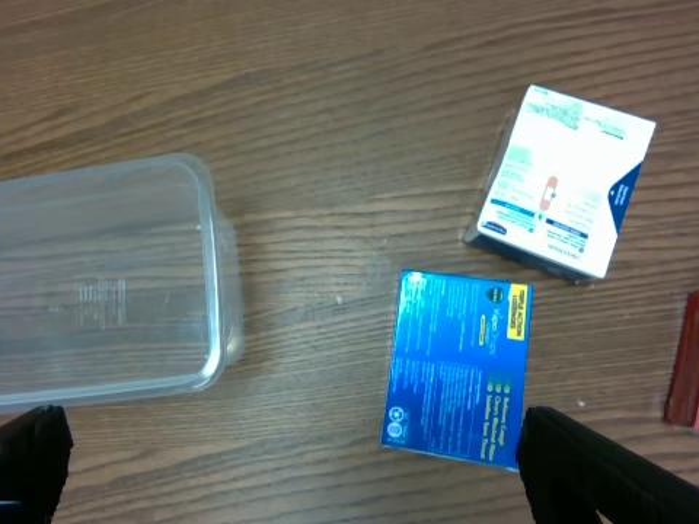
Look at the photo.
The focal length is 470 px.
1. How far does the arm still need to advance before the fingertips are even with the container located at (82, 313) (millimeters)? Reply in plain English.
The approach-axis offset between the TCP and the container located at (82, 313) is 244 mm.
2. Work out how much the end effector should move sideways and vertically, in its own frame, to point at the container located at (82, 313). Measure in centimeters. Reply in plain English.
The alignment correction needed for the container located at (82, 313) in the end effector's frame is 16.1 cm to the left and 11.9 cm down.
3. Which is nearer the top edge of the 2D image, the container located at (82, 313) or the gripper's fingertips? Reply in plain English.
The container located at (82, 313) is nearer the top of the 2D image than the gripper's fingertips.
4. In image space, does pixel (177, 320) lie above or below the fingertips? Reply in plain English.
Pixel (177, 320) appears above the fingertips in the picture.
